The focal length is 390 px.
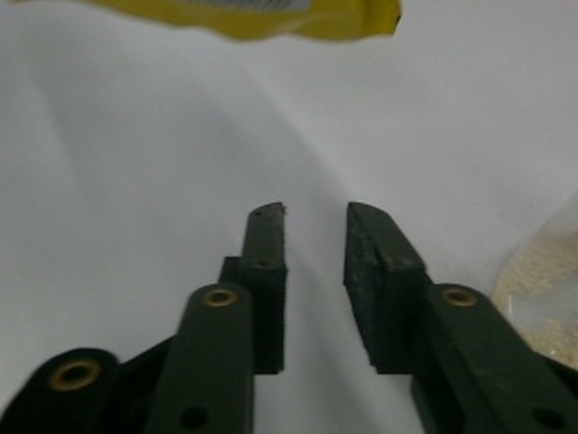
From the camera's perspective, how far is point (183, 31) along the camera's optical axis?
0.216 metres

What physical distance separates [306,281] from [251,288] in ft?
0.213

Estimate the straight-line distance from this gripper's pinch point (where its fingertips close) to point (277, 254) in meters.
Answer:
0.032

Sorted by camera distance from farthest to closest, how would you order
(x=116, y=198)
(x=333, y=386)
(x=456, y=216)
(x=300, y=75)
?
(x=300, y=75)
(x=116, y=198)
(x=456, y=216)
(x=333, y=386)

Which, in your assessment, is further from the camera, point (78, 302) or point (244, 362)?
point (78, 302)

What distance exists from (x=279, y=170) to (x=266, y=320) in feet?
0.312

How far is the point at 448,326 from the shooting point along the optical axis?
0.208 feet

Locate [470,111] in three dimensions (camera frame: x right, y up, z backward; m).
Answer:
(0.078, 0.045, -0.169)

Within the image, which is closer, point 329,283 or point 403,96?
point 329,283

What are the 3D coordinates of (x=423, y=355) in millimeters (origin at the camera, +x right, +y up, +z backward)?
(25, -26, -73)

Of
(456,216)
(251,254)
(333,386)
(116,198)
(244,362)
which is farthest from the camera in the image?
(116,198)

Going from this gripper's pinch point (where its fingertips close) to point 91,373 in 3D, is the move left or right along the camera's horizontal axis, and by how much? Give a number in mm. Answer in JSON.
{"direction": "left", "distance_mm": 38}

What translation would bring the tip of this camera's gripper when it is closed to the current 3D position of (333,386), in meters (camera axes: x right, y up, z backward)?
(0.006, -0.047, -0.011)

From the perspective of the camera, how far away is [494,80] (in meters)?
0.176

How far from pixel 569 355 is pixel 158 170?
0.540 feet

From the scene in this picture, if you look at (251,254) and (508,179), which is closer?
(251,254)

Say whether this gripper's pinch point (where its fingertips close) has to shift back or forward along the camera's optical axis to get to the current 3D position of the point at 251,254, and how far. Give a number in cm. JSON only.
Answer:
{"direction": "back", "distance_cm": 3.0}

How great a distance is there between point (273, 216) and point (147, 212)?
0.271 feet

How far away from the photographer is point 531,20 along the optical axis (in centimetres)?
19.1

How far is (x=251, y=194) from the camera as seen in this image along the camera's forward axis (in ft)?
0.528

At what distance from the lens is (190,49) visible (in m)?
0.209

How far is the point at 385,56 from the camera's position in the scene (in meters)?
0.191

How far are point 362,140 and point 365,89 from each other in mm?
30

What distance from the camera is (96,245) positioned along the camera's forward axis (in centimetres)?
15.8

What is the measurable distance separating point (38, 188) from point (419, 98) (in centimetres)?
17.6

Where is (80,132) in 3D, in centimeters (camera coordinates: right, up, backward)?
(-10.2, 4.1, -18.9)

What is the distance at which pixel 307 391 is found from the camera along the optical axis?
12.3 centimetres
